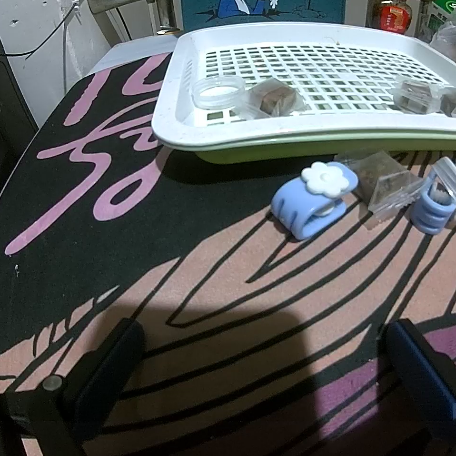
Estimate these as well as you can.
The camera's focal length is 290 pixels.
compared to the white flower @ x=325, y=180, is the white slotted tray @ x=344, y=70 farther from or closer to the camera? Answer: farther
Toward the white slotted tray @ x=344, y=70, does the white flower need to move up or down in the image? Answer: up
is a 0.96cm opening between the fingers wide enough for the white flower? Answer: no
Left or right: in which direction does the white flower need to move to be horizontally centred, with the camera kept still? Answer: left
